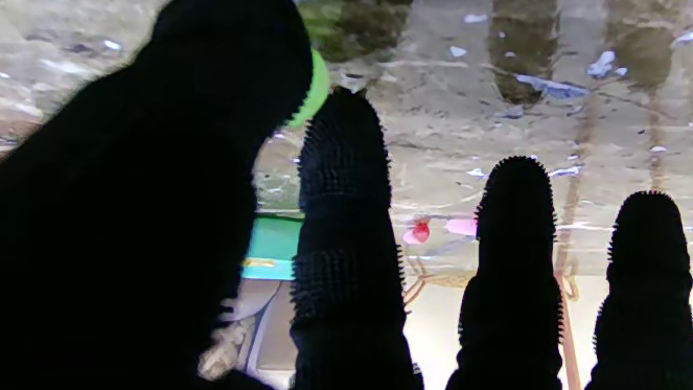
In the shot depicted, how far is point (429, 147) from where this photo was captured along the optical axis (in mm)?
174

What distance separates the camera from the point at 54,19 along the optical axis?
12.4 centimetres

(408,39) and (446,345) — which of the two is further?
(446,345)

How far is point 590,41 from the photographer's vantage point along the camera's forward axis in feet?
0.332

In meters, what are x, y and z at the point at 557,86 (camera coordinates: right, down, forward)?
(0.048, -0.025, 0.122)

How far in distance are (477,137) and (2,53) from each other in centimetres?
11.5

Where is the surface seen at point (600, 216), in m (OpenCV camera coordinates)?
(0.116, 0.011, 0.247)

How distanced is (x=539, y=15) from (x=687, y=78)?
1.65 inches

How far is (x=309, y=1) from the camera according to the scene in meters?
0.103

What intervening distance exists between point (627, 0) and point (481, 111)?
0.185 ft

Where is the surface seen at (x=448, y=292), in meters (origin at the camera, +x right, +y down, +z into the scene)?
(0.101, 0.095, 0.557)

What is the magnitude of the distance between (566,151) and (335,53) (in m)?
0.082

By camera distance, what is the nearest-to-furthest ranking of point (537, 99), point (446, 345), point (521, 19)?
point (521, 19) < point (537, 99) < point (446, 345)

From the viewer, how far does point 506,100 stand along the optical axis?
0.133 metres

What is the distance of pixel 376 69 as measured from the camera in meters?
0.126

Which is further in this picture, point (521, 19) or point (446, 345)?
point (446, 345)

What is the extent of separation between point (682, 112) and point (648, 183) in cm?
6.7

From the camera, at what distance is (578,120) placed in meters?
0.139

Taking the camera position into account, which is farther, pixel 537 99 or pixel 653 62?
pixel 537 99

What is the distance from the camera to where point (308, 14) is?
0.351 feet

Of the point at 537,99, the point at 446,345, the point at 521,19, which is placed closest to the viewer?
the point at 521,19

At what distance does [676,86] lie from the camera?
11.4cm

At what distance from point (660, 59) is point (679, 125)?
0.129 ft
